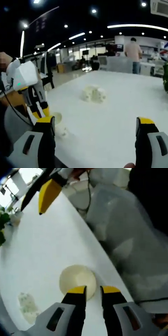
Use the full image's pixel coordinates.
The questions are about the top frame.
pixel x=114, y=105 vs the cup at x=58, y=118, which is further away
Return JSON.
Answer: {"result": "pixel x=114, y=105"}
From the camera, how far is pixel x=35, y=83, in inches? Return JSON.
Answer: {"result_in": 6.6}
Of pixel x=86, y=139 and pixel x=60, y=59, which has the smaller depth? Return JSON.
Answer: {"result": "pixel x=86, y=139"}
Which is further off, pixel x=58, y=48 or pixel x=122, y=82? Return JSON.
Answer: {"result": "pixel x=58, y=48"}
Distance of pixel x=140, y=98 from the lens, in inches? Return JSON.
Answer: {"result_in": 15.1}
